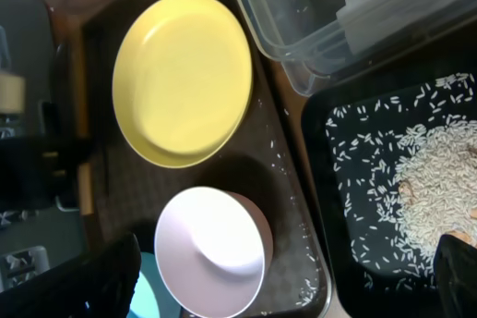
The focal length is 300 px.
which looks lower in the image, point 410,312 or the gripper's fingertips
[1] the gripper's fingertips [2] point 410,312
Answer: 2
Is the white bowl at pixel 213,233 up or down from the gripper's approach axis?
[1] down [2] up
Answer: 1
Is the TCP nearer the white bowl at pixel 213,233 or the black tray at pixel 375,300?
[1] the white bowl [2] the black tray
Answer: 2
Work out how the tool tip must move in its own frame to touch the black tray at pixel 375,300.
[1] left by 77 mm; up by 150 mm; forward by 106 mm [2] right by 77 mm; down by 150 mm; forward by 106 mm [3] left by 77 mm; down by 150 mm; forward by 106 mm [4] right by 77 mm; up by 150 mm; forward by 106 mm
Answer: 2
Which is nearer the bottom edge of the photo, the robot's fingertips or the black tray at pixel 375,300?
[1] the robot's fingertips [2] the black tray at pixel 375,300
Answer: 2
